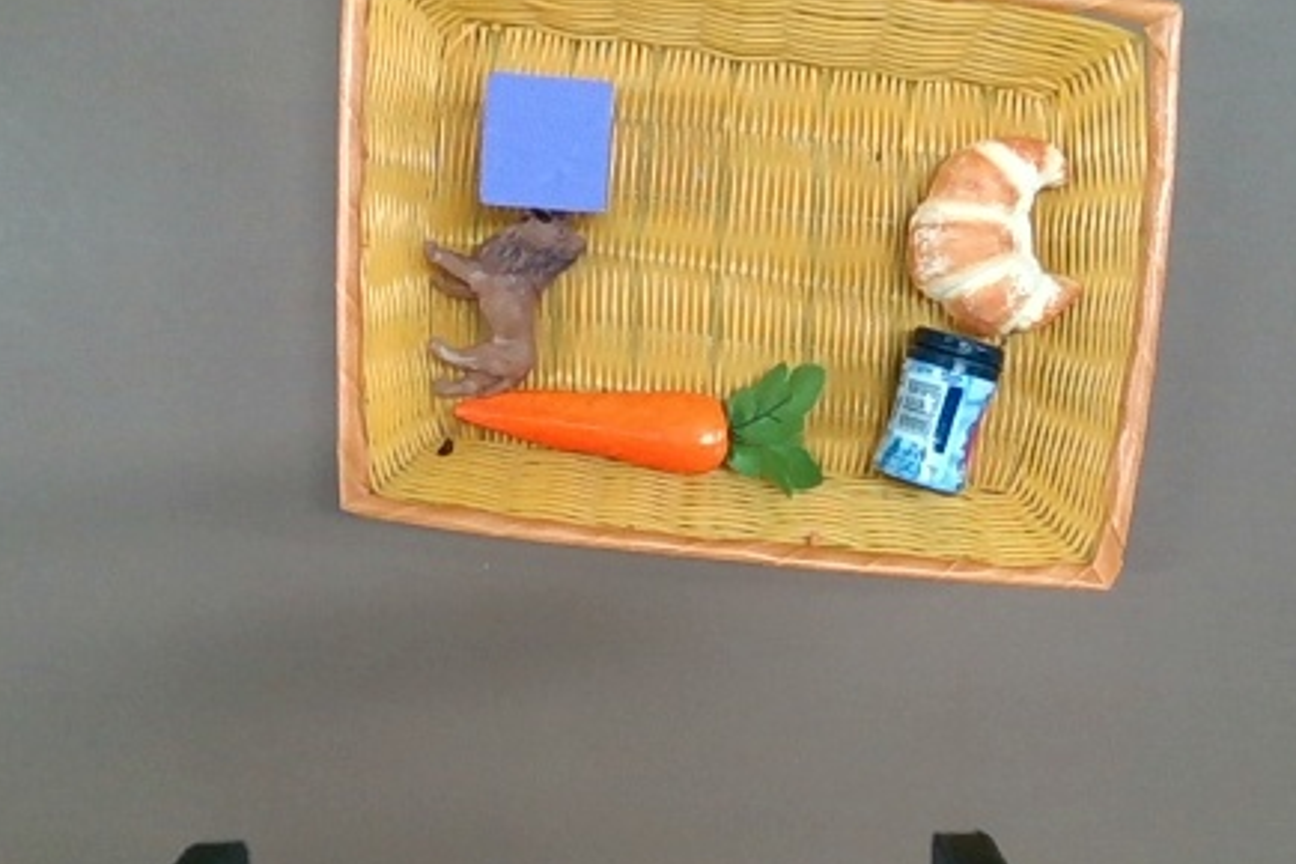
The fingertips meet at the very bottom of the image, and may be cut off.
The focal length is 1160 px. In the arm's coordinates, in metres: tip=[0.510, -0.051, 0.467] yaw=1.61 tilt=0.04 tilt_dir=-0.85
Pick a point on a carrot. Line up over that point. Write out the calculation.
Carrot: at (677, 430)
Where the gripper would land: (669, 433)
Error right in the picture ≈ 0.004 m
Error up in the picture ≈ 0.002 m
Picture right, in the arm's axes = (cos(yaw), sin(yaw)) = (cos(1.61), sin(1.61)) = (-0.039, 0.999)
Picture up, in the arm's axes = (-sin(yaw), cos(yaw)) = (-0.999, -0.039)
Move = error right × picture right + error up × picture up = 0.004 × (-0.039, 0.999) + 0.002 × (-0.999, -0.039) = (-0.002, 0.004) m
New position = tip + move = (0.510, -0.051) + (-0.002, 0.004) = (0.508, -0.047) m
Distance to move = √((-0.002)² + 0.004²) = 0.004 m
Lined up before moving (within 0.02 m)? 0.004 < 0.02, so yes
